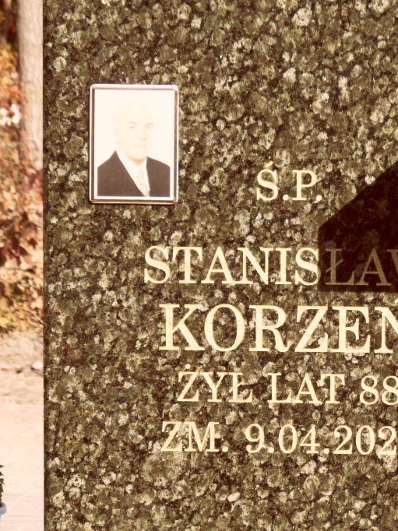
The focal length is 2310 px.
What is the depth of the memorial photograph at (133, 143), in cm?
303.0
